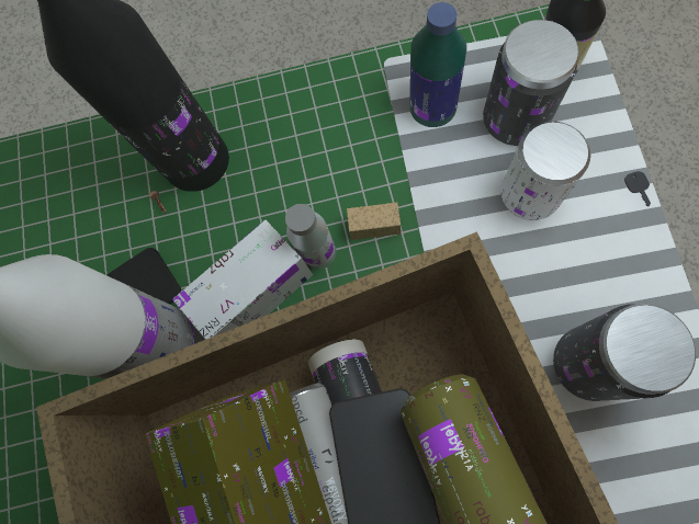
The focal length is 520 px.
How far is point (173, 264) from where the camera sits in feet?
2.16

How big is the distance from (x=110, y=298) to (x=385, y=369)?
0.30 meters

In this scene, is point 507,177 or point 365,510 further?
point 507,177

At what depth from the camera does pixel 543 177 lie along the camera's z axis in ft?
1.72

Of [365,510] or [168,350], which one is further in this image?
[168,350]

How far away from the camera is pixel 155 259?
0.65 m

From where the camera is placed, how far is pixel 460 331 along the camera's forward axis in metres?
0.59

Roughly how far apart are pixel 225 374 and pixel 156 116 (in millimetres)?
271

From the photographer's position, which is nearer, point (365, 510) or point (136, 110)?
point (365, 510)

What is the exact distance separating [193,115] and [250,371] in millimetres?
289

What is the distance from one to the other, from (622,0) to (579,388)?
68.68 inches

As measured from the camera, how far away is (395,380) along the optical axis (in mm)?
586

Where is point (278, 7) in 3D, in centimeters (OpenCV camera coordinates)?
(-25.2, -90.7, 187.3)

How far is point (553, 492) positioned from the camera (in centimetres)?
49.4

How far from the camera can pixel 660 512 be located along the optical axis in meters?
0.53

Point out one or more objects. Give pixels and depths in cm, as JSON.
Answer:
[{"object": "bottle", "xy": [309, 237], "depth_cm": 54.4}, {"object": "box", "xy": [373, 220], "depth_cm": 61.3}, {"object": "can", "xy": [544, 169], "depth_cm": 52.5}]

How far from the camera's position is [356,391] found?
0.51 m

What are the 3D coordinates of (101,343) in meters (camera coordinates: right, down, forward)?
(-0.195, 0.064, 0.421)
